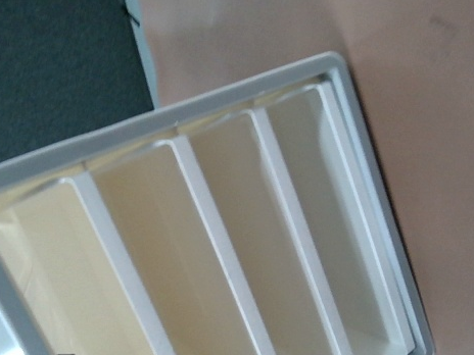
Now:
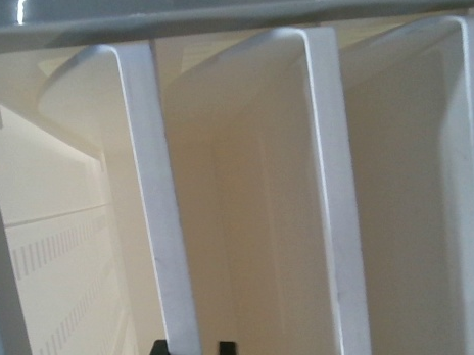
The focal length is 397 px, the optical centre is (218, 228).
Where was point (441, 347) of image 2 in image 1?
[296, 286]
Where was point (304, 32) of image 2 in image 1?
[171, 140]
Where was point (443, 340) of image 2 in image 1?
[296, 281]
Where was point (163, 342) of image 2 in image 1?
on the gripper
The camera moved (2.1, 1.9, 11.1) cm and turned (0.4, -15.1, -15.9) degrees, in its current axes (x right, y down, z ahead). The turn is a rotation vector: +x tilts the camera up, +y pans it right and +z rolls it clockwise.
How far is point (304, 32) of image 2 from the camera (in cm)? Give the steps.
Same point in image 1: (171, 140)
Lens distortion: small
With the camera's turn undone = (171, 140) rotated by (-0.4, 15.1, 15.9) degrees = (301, 147)
Disparity in y = 147 - 32 = 115 px
Pixels from centre = 147 - 228 = -81 px
Depth = (focal length * move down - pixels from centre * move ahead) / disparity = (397 * 1.9 - (-81) * 11.1) / 115 = (754.3 - (-899.1)) / 115 = 1653.4 / 115 = 14.4 cm
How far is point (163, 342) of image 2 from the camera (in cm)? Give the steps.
Same point in image 1: it moves with the camera, so can't triangulate
Depth: about 16.1 cm
